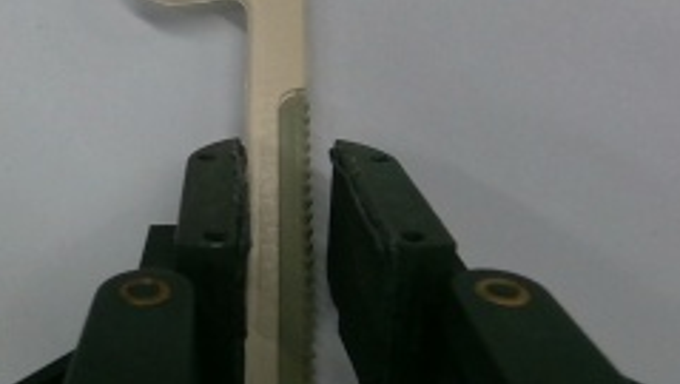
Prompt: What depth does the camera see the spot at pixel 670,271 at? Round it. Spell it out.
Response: twelve centimetres

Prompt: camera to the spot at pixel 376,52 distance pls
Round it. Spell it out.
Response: twelve centimetres

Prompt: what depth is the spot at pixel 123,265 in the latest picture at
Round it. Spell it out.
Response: ten centimetres

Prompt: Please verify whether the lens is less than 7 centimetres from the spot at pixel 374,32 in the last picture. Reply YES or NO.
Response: NO

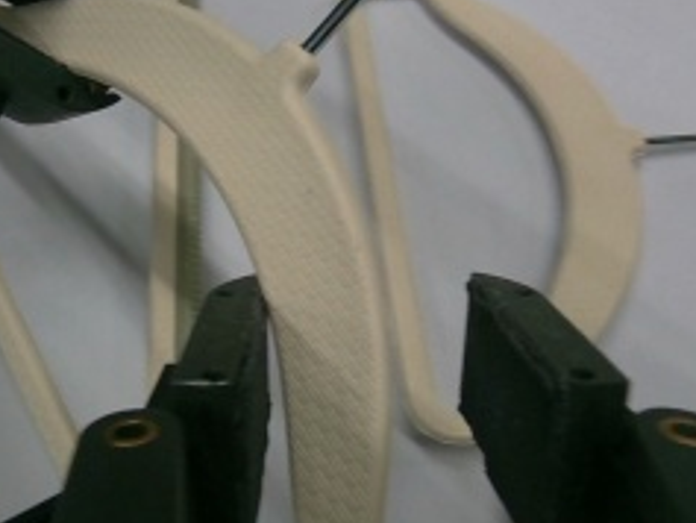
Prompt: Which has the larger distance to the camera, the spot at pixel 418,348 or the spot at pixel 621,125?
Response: the spot at pixel 621,125

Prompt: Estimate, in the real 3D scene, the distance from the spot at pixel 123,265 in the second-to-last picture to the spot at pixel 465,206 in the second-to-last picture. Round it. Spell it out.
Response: six centimetres

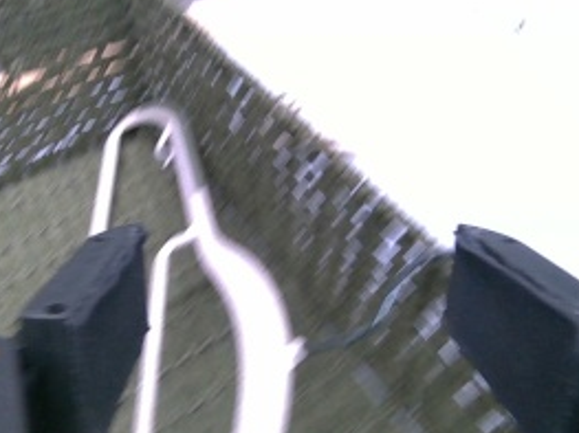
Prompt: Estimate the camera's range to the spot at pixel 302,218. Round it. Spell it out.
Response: twenty-three centimetres

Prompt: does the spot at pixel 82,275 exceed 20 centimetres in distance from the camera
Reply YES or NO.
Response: NO

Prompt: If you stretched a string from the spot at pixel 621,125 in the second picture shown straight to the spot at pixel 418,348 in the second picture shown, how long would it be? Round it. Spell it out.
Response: nine centimetres

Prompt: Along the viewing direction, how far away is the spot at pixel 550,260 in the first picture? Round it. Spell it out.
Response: twelve centimetres

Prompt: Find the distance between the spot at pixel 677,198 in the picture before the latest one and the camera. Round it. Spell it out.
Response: eighteen centimetres

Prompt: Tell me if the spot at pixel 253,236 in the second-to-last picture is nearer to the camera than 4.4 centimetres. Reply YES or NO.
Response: NO

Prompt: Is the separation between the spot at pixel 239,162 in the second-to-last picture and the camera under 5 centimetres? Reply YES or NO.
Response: NO

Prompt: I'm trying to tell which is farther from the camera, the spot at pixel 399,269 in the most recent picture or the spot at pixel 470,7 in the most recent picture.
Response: the spot at pixel 470,7 in the most recent picture

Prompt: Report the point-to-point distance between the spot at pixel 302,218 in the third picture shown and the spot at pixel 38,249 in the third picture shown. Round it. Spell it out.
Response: seventeen centimetres

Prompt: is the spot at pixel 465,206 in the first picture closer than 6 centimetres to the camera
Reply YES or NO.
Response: NO

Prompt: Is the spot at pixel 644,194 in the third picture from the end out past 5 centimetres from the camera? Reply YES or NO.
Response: YES

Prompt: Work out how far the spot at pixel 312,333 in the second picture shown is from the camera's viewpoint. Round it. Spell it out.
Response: nine centimetres

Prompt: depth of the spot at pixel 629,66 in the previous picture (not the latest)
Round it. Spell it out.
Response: twenty centimetres

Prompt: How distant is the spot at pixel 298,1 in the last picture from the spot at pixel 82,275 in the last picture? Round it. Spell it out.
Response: fifty centimetres

